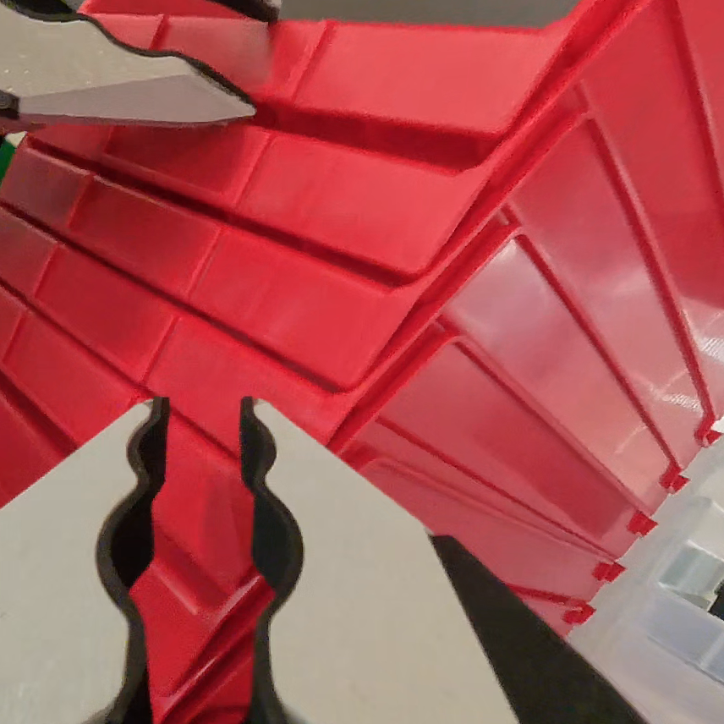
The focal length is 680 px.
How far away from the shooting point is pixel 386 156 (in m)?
0.176

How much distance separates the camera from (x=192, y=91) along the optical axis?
188mm

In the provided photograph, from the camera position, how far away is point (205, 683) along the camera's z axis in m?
0.151

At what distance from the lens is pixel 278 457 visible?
0.111m

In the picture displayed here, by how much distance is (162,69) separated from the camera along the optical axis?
0.182 metres

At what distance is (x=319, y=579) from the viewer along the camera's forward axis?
0.085 metres

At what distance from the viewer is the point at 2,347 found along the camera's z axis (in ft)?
0.743

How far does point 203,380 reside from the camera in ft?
0.586
